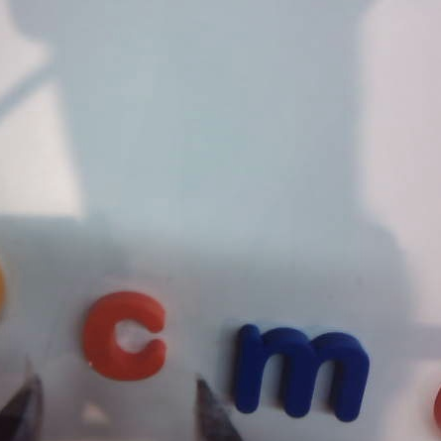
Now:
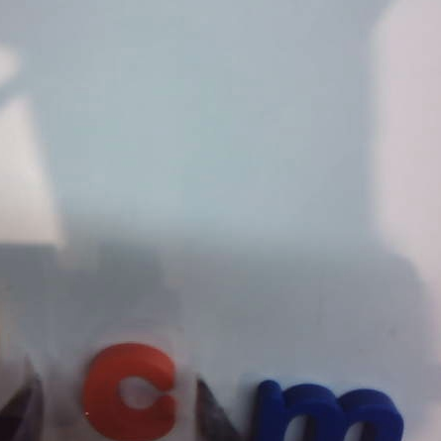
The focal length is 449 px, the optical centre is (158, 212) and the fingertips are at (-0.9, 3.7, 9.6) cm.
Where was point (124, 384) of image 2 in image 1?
[119, 327]
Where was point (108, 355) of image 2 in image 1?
[105, 302]
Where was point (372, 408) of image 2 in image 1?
[340, 348]
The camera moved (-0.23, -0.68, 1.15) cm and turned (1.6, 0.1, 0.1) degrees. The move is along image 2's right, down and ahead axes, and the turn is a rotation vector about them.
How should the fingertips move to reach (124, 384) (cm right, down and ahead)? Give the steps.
Match in image 1: (119, 327)
Lens distortion: small
Corrected for the turn = (119, 327) rotated by (-1.6, -0.1, -0.1) degrees = (118, 341)
Parallax in y = 341 - 384 = -43 px
Pixels from centre = 341 - 212 = 129 px
Depth = (focal length · move down - pixels from centre · move ahead) / parallax = (449 · (-0.68) - 129 · 1.15) / (-43) = (-305.32 - 148.35) / (-43) = -453.67 / (-43) = 10.6 cm
Right of the camera = (x - centre x) · depth / focal length = (124 - 158) · 10.6 / 449 = -0.8 cm
Down from the camera = (y - centre y) · depth / focal length = (384 - 212) · 10.6 / 449 = 4.1 cm
Offset = (right, down, depth) - fingertips = (-0.8, 4.1, 10.6) - (-0.9, 3.7, 9.6) = (0.1, 0.4, 1.0) cm
Would the fingertips close on that exact spot? maybe
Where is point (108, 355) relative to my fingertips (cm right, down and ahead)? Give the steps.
Match in image 1: (105, 302)
Lens distortion: small
Corrected for the turn = (105, 302) rotated by (-1.6, -0.1, -0.1) degrees = (104, 315)
Parallax in y = 315 - 355 = -40 px
Pixels from centre = 315 - 212 = 103 px
Depth = (focal length · move down - pixels from centre · move ahead) / parallax = (449 · (-0.68) - 103 · 1.15) / (-40) = (-305.32 - 118.45) / (-40) = -423.77 / (-40) = 10.6 cm
Right of the camera = (x - centre x) · depth / focal length = (108 - 158) · 10.6 / 449 = -1.2 cm
Down from the camera = (y - centre y) · depth / focal length = (355 - 212) · 10.6 / 449 = 3.4 cm
Offset = (right, down, depth) - fingertips = (-1.2, 3.4, 10.6) - (-0.9, 3.7, 9.6) = (-0.3, -0.3, 1.0) cm
Would the fingertips close on that exact spot? maybe
